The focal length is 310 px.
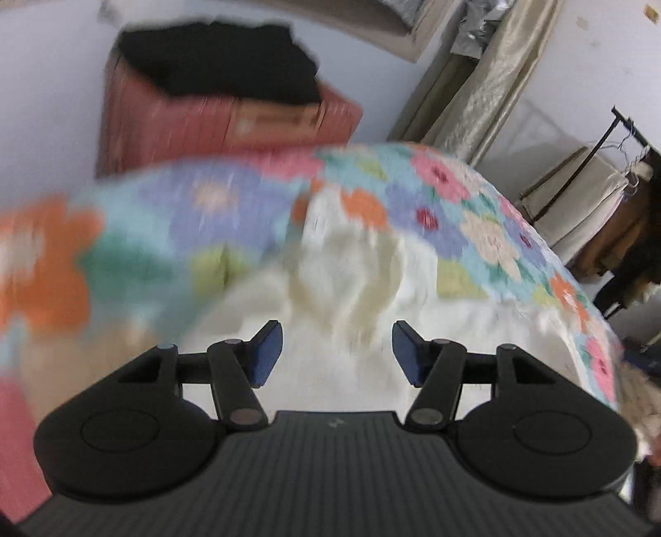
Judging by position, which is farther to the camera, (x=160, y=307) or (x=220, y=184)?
(x=220, y=184)

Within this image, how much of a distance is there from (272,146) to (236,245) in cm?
21.7

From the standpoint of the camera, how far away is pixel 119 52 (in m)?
0.336

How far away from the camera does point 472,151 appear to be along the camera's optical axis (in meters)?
1.045

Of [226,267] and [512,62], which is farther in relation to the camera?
[512,62]

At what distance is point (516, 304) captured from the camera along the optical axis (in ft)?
1.564

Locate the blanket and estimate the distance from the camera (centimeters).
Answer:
(417, 194), 55.8 centimeters

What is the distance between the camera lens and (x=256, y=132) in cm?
41.2

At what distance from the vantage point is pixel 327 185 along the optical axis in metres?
0.441

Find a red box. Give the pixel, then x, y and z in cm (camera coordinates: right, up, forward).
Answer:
[231, 120], at (-13.7, 18.0, 36.5)

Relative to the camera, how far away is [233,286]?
0.902ft

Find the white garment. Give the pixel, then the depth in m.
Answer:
[343,289], 0.310 m

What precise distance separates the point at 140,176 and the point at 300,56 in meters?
0.366

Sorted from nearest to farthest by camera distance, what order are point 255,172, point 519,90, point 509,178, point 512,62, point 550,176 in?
point 255,172, point 512,62, point 519,90, point 550,176, point 509,178

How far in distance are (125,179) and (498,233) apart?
707 mm

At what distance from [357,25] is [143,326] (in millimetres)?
863

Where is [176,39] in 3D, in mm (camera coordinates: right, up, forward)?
(-256, 350, 356)

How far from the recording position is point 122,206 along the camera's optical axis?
0.860 feet

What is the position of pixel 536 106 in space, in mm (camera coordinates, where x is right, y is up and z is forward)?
(892, 662, 1029)

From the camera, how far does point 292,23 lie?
1.844 feet

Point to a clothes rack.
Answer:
[594,148]

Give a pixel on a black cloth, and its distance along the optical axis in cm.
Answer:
(223, 62), 36.5 cm
